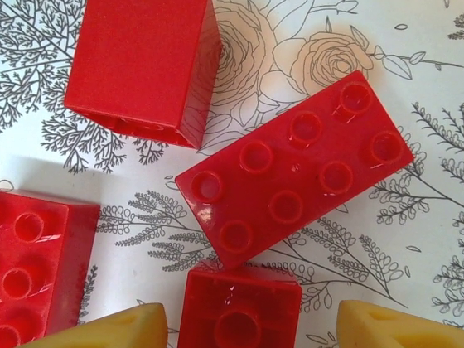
Input: If a waterline drawn on the image rose steadily from its bottom edge, which of the long red brick seen at column 300, row 165 or the small red brick seen at column 238, row 335 would it reach first? Answer in JSON.
Output: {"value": "the small red brick"}
Input: If you pan a magnifier downward starting at the photo's top edge, which of the long red brick seen at column 300, row 165 or the red block seen at column 142, row 61 does it pass over first? Answer in JSON.
Output: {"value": "the red block"}
Input: To drag the red block seen at column 142, row 61 toward the centre of the photo, which way should it be pulled, right or left? Answer in JSON.
Output: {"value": "right"}
Input: Which side of the red block seen at column 142, row 61, right or left in the image, would need padding to protect it from a sideways knock against the small red brick seen at column 238, row 335? Answer in JSON.
Output: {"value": "right"}
Input: If a waterline drawn on the image rose steadily from its bottom edge, which of the red block seen at column 142, row 61 or the small red brick seen at column 238, row 335 would it reach first? Answer in JSON.
Output: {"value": "the small red brick"}
